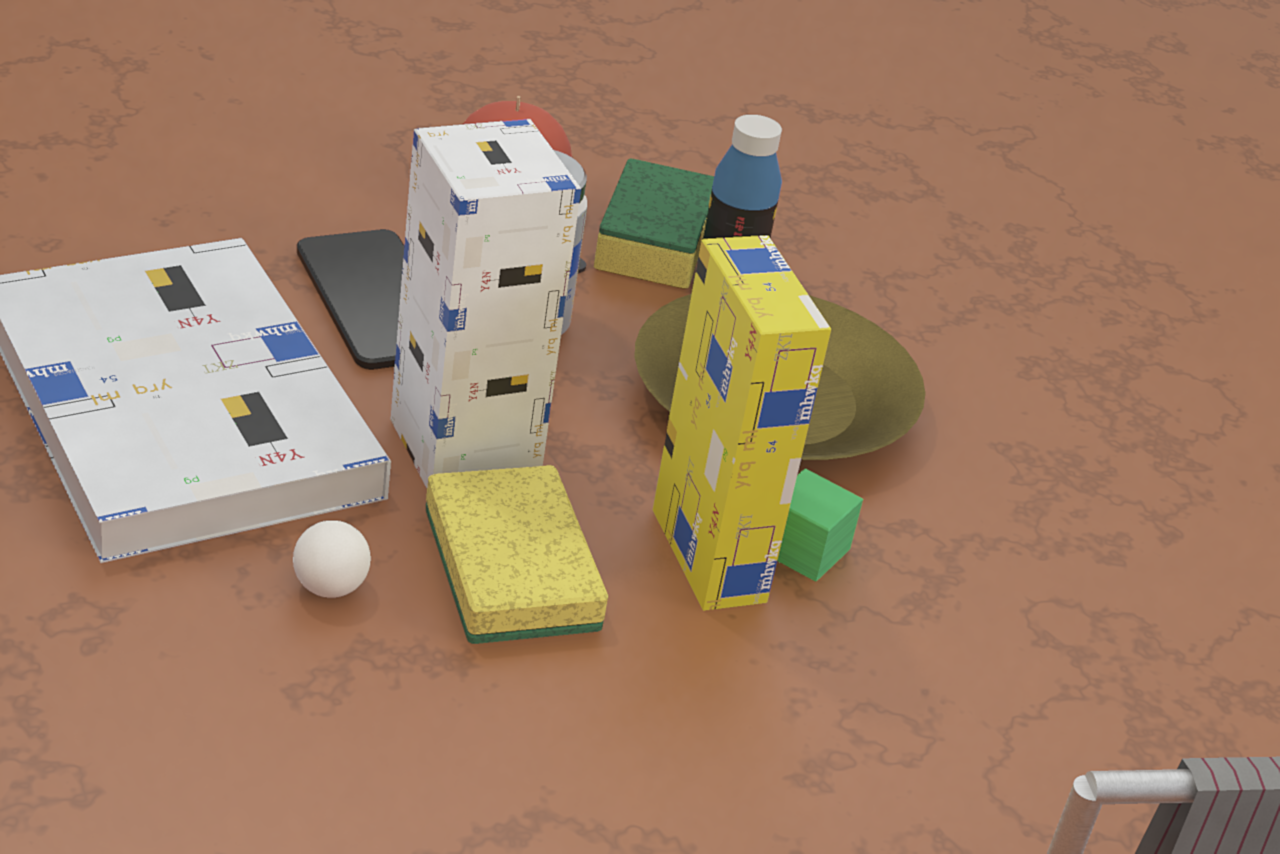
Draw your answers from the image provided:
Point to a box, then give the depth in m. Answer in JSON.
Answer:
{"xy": [738, 419], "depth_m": 1.025}

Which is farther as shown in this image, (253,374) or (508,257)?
(253,374)

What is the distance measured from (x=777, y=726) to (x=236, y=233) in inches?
20.73

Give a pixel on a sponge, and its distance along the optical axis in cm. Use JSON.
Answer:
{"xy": [654, 224], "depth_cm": 134.6}

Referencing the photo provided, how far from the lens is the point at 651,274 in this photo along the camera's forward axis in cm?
134.7

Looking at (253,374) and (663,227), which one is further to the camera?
(663,227)

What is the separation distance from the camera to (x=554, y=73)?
157.3 cm

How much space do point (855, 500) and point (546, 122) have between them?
1.252 ft

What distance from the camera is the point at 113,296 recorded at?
1.206 meters

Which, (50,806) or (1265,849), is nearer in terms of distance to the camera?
(1265,849)

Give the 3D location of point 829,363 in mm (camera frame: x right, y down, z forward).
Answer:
(121, -40, 1295)

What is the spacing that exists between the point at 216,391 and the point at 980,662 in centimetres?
45.0

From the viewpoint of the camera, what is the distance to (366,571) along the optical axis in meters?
1.055

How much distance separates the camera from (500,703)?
1.019m

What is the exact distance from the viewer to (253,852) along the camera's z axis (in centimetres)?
92.2

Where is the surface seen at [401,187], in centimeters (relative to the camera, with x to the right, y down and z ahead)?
(-16.5, -16.6, 140.5)

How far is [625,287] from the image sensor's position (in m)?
1.343

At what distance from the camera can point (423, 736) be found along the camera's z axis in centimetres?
99.4

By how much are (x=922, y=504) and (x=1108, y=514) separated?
4.54 inches
